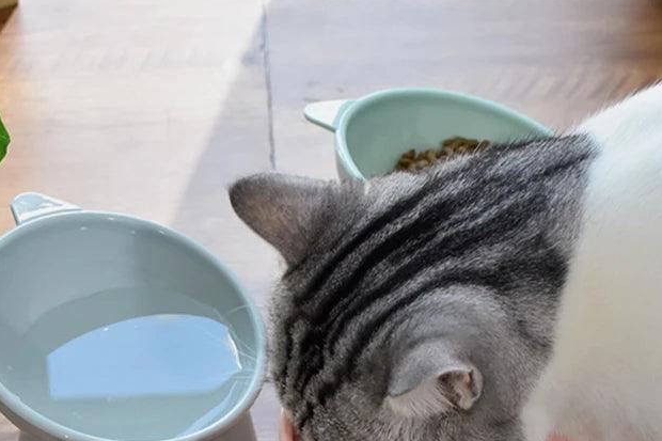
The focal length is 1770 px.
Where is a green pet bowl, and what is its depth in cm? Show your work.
Position in the image: (412, 125)
Edges: (310, 121), (549, 129)
Size in the image = sqrt((549 - 310)^2 + (129 - 121)^2) = 239 px
Physical size: about 12.8 cm
Distance = focal length * physical size / size in the image = 1770 * 12.8 / 239 = 94.8 cm
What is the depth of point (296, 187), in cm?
70.5
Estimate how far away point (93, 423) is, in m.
0.83
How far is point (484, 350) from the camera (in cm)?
65.9
